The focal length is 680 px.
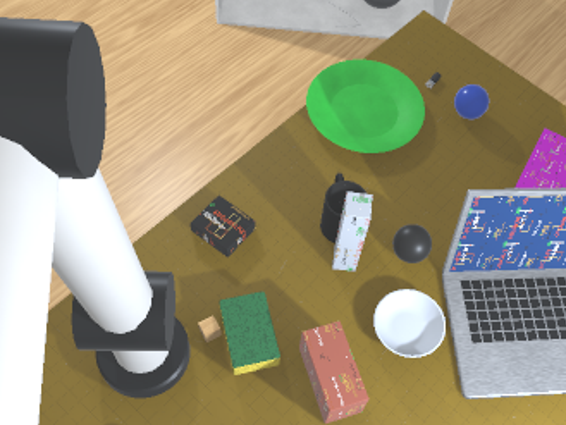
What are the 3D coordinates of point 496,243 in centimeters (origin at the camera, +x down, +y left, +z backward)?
(5.0, -34.7, -107.6)

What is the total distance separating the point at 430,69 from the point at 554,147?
11.68 inches

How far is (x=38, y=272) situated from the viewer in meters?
0.434

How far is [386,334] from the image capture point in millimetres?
1075

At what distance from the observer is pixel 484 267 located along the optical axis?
112.0 centimetres

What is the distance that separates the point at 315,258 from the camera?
1.150m

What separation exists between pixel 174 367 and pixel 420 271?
1.440 feet

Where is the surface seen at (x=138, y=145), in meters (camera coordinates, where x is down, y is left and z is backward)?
(-0.208, 0.448, -2.159)

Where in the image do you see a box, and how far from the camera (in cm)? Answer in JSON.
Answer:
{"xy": [222, 226], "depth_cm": 114.5}

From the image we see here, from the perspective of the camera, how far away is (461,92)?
1285 millimetres

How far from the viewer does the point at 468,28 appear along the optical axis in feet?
8.186

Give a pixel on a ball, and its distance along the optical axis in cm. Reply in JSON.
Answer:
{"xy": [412, 243], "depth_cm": 110.1}

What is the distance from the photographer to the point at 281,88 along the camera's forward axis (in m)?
2.304

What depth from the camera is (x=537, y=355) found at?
3.480 feet

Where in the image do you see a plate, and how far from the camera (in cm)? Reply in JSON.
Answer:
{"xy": [365, 105], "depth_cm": 132.3}
